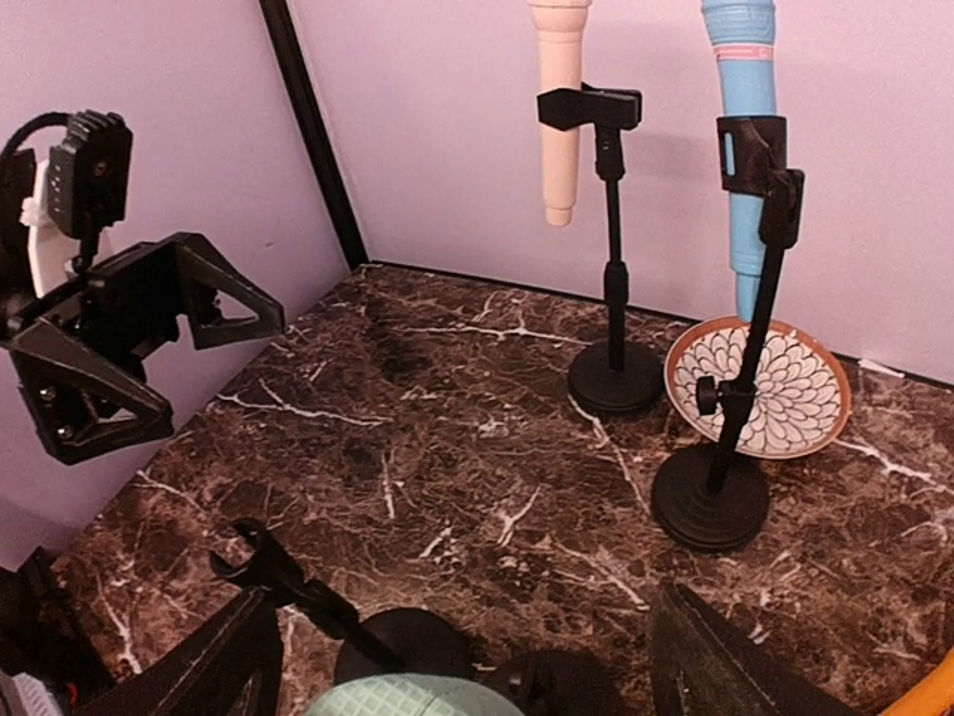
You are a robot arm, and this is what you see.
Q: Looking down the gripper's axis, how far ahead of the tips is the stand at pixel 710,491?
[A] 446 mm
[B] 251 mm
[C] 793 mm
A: [B]
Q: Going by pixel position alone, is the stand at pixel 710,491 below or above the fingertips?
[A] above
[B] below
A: [A]
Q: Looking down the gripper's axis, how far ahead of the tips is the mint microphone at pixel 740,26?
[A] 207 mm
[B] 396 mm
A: [A]
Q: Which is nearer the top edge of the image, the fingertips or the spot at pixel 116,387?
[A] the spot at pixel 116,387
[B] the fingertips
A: [A]
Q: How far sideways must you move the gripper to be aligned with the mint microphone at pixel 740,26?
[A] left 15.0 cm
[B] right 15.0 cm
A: [B]
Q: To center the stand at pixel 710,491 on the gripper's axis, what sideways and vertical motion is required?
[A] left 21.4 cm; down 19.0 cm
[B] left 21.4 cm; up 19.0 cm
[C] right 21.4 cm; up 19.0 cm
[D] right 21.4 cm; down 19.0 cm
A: [D]
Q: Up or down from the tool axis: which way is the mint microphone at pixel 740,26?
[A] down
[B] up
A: [B]
